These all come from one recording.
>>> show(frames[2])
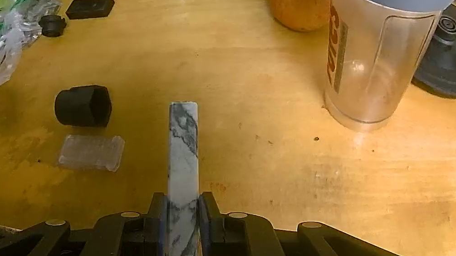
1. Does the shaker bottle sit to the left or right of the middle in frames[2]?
right
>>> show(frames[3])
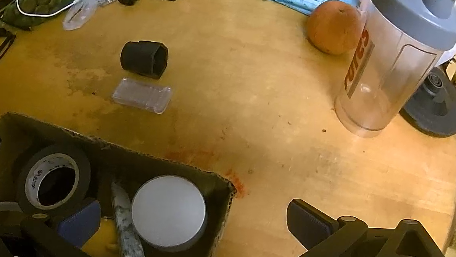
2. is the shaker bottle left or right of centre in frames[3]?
right
